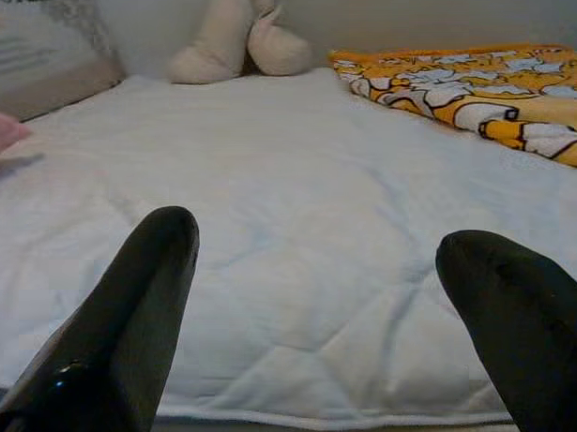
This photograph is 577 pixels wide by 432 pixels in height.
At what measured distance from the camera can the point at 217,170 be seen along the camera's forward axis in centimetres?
55.7

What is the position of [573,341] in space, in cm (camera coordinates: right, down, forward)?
(4.6, 2.0, 6.1)

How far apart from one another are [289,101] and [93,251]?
62.1 centimetres

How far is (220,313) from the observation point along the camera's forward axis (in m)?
0.316

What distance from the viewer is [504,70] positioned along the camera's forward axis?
970mm

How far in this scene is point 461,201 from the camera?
42.9 centimetres

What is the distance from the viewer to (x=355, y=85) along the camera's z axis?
0.896 metres

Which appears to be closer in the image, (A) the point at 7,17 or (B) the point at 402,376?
(B) the point at 402,376

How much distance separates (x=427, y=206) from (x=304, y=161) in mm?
204

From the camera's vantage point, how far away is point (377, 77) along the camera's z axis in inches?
40.24

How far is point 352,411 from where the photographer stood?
0.285 m

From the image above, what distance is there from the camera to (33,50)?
0.938 m

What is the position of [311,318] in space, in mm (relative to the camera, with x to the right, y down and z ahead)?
(19, 85, 315)

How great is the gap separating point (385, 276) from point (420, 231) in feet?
0.246

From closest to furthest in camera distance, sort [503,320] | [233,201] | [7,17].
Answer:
[503,320], [233,201], [7,17]

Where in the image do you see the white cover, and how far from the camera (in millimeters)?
[298, 176], 518 millimeters

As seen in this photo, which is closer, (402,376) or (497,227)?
(402,376)

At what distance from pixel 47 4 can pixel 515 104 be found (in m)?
1.195
